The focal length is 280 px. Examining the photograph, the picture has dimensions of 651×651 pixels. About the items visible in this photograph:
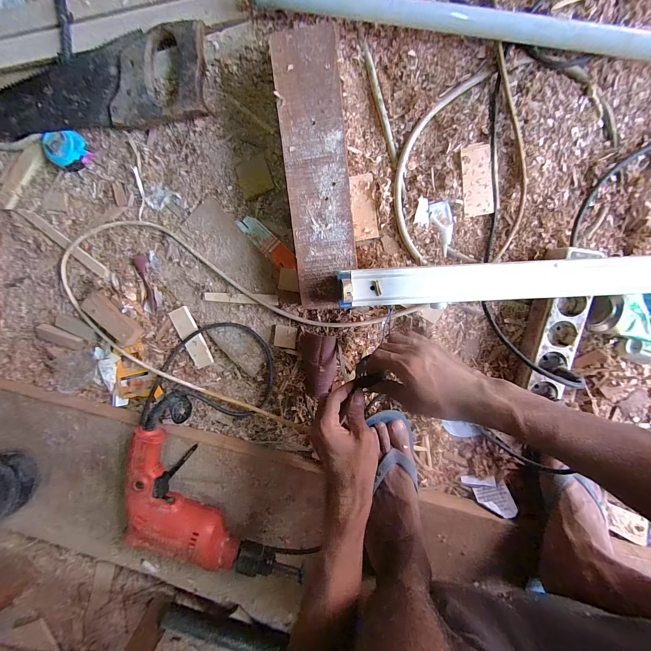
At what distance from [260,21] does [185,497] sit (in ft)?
2.438

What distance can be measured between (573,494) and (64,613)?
99.5 cm

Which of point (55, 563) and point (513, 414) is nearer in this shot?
point (513, 414)

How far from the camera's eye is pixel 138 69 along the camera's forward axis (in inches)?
16.57

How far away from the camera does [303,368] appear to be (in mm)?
459

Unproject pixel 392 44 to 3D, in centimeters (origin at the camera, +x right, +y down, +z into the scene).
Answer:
(9.6, -40.1, 40.5)

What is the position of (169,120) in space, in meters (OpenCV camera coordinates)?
(-0.246, -0.323, 0.447)

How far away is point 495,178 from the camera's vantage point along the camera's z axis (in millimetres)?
414

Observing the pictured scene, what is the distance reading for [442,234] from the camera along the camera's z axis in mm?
423

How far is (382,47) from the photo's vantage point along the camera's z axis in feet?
1.338

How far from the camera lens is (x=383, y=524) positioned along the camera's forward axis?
0.377 meters

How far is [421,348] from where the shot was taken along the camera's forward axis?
1.016ft

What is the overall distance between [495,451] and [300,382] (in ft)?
1.088

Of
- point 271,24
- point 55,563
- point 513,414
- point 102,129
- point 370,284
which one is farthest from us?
point 55,563

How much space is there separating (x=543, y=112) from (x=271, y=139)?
1.280 feet

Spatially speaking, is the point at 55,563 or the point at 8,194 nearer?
the point at 8,194

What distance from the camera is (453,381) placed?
290mm

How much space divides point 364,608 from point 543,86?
661 mm

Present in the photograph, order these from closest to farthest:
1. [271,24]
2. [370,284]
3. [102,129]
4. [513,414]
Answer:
[513,414]
[370,284]
[271,24]
[102,129]

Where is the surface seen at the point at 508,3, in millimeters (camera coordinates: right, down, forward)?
(237, -418, 368)

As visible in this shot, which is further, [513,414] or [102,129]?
[102,129]

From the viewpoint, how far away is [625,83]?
0.380 metres

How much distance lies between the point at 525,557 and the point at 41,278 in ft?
3.047
